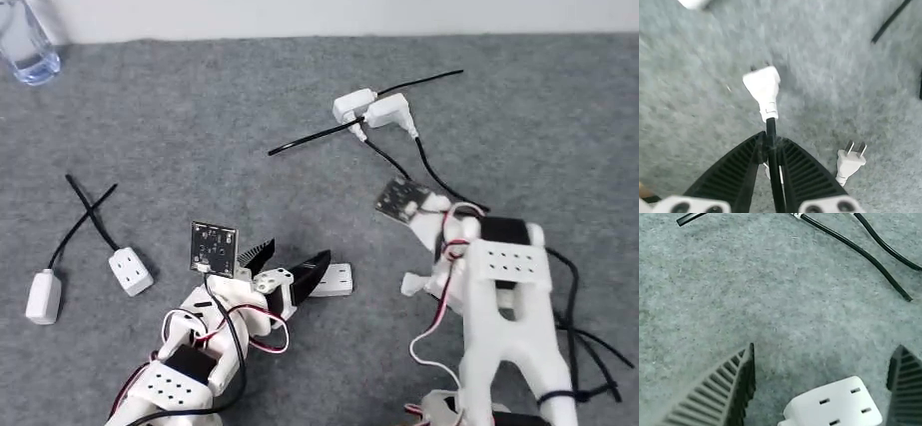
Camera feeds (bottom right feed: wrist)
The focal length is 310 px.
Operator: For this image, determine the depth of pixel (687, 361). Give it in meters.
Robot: Roughly 0.187m from the viewpoint.
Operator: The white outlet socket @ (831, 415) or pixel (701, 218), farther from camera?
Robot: The more distant is pixel (701, 218).
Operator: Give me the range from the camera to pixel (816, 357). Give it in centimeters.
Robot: Looks like 21.1cm.
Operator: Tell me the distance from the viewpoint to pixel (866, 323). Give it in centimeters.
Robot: That's 24.0cm.
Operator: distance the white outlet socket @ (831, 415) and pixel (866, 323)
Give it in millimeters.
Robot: Straight line: 94mm.
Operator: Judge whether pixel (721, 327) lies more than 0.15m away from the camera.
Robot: Yes
